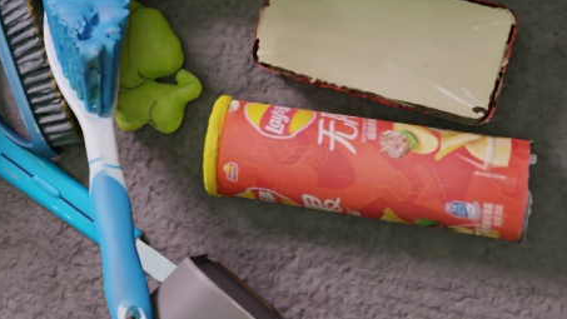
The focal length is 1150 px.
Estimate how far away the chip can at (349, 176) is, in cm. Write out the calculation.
Edge pixels: (204, 141), (531, 193)
Physical span parallel to the image plane ≈ 22.7 cm
Apparent span = √((531 - 204)² + (193 - 141)²) = 331 px
Depth = focal length × physical span / apparent span = 1150 × 22.7 / 331 = 78.9 cm
